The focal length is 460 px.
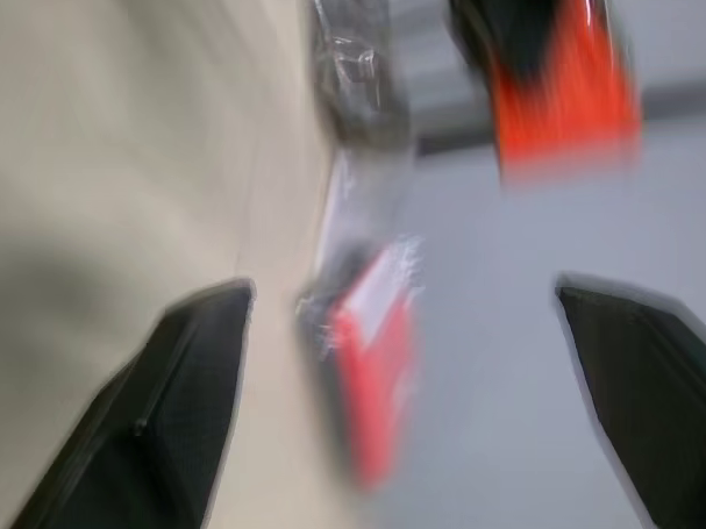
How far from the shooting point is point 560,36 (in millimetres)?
136

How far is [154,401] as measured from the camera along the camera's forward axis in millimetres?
60

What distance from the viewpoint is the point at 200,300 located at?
8.3cm

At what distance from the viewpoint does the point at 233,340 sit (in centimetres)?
8.9

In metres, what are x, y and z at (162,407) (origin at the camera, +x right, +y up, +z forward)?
(-0.025, -0.019, 0.060)

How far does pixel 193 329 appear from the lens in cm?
7.2

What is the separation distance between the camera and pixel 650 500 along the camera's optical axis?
0.224ft

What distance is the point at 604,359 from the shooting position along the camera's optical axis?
0.267 ft

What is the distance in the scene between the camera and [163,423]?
0.198 ft

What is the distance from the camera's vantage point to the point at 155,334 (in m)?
0.073

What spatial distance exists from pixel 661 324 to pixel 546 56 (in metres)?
0.099

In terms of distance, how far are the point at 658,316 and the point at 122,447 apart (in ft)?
0.263

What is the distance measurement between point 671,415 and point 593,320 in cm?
2.3

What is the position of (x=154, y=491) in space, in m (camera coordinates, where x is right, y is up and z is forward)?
(-0.028, -0.032, 0.063)

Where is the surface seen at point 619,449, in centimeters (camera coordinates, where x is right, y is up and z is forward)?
(4.5, -3.1, 7.6)

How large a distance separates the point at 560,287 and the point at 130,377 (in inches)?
3.34
